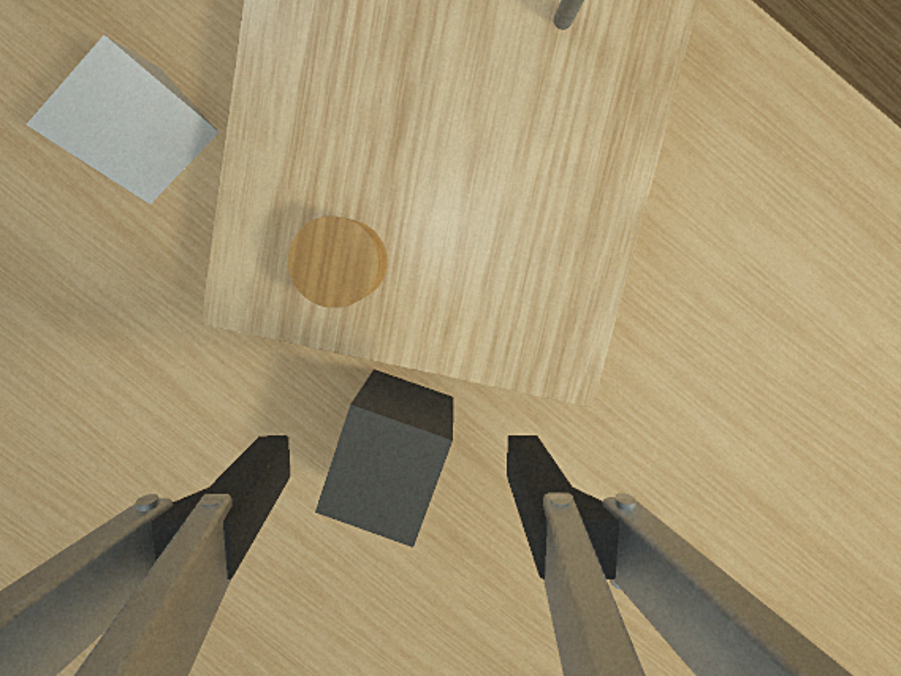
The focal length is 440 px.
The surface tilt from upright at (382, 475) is 90 degrees.
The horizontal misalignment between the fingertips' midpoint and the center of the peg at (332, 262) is 6.9 cm.
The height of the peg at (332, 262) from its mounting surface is 2.5 cm.
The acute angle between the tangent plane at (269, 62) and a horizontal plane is 0 degrees.
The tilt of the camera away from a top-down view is 12 degrees.
